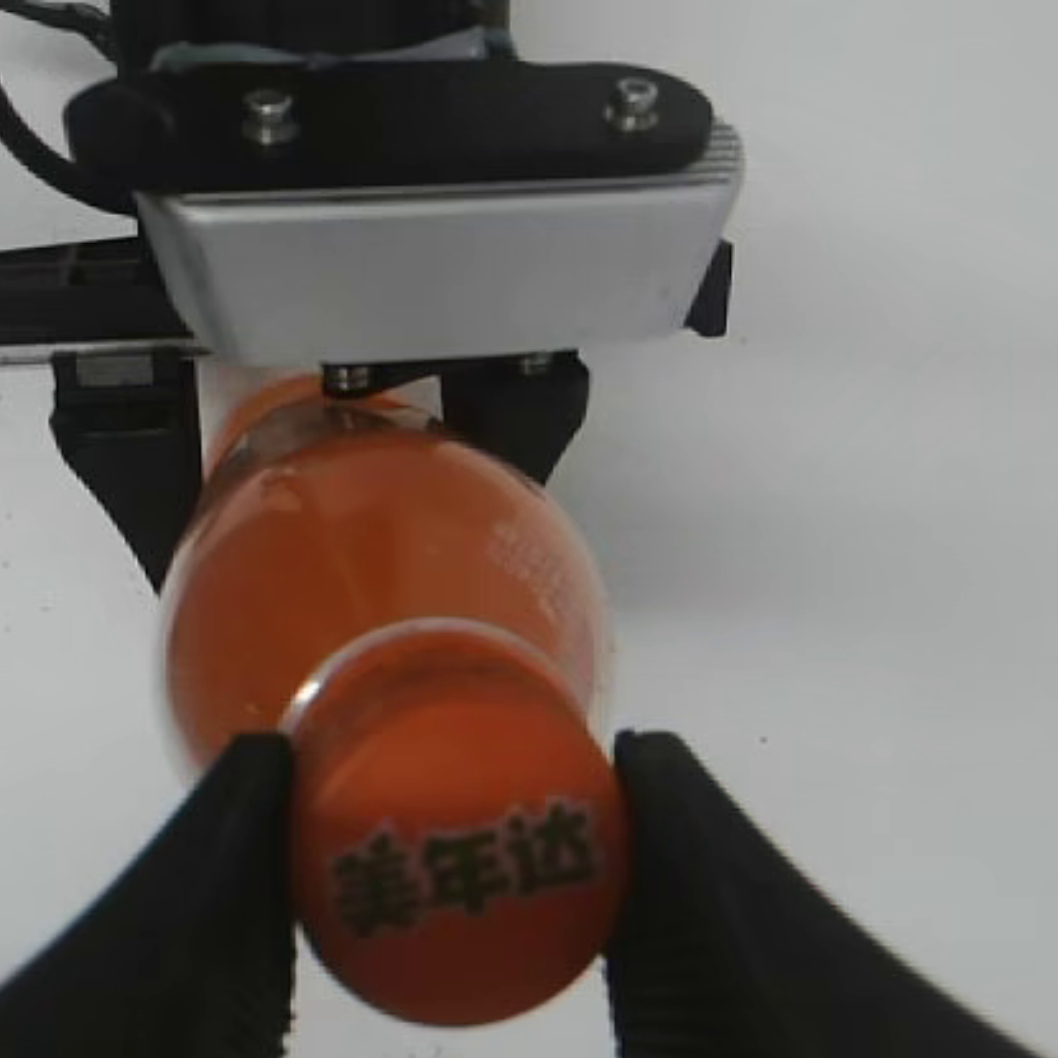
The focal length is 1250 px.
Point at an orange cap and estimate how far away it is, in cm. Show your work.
Position in the image: (460, 829)
Endpoints: (461, 630), (461, 1023)
Size in pixels = 1023 - 630 = 393 px
True size ~ 3.4 cm
Distance = focal length * true size / size in pixels = 1250 * 3.4 / 393 = 10.8 cm
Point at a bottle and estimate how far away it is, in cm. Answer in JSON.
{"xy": [388, 597], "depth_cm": 13.1}
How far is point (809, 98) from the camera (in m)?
0.33
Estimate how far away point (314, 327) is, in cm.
14.8
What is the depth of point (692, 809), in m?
0.10
